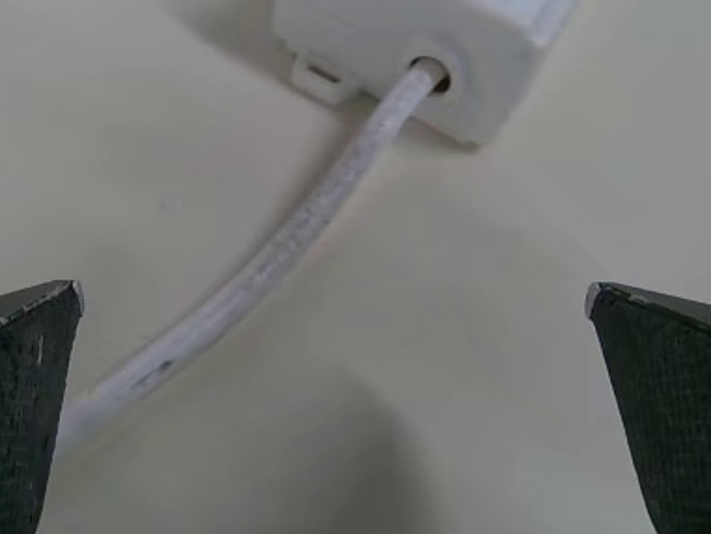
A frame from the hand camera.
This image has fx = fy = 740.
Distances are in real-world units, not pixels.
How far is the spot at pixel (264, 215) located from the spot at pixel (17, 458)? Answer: 0.074 m
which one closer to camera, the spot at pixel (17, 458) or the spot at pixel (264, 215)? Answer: the spot at pixel (17, 458)
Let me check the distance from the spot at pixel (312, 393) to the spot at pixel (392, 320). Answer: 0.021 m
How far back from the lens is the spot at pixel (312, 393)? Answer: 0.121 m
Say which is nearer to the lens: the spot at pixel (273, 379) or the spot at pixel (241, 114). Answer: the spot at pixel (273, 379)
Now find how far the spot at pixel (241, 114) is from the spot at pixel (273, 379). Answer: 0.062 m
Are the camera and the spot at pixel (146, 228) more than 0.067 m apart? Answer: yes
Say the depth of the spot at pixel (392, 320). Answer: 0.132 m
